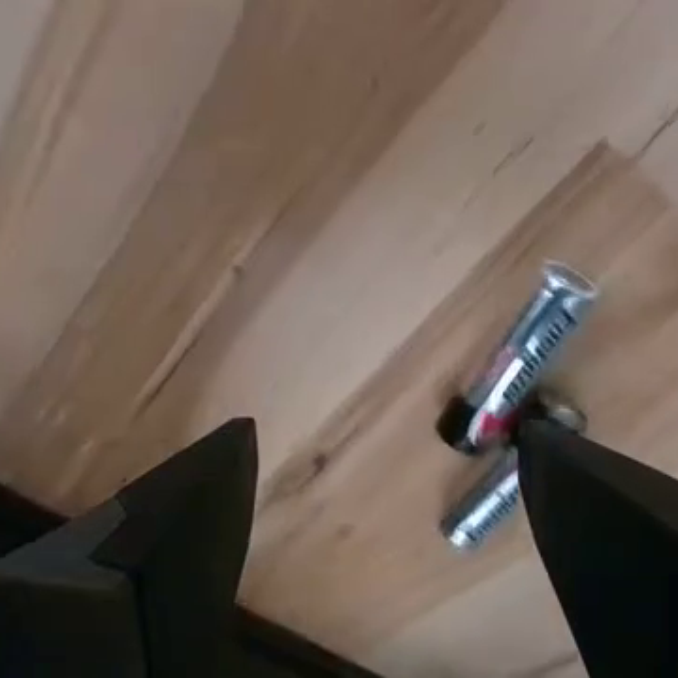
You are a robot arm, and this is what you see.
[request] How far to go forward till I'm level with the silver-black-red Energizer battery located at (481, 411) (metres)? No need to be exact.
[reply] around 0.04 m
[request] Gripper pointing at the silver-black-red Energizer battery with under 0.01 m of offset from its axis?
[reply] nope
